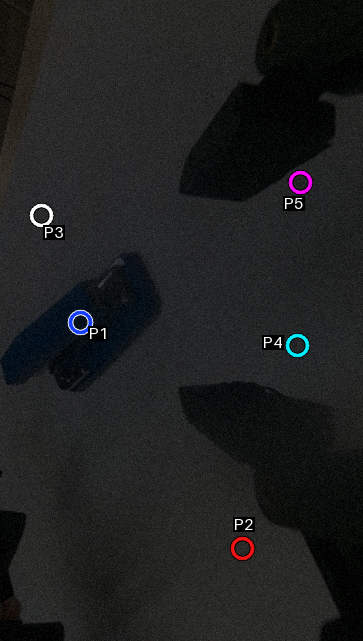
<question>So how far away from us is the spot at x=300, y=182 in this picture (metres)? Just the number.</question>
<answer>0.144</answer>
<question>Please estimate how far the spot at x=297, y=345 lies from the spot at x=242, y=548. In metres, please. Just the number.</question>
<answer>0.117</answer>
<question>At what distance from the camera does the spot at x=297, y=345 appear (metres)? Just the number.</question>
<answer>0.149</answer>
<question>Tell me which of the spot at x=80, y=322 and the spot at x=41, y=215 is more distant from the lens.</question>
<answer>spot at x=41, y=215</answer>
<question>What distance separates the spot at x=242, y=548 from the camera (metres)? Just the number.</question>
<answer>0.177</answer>
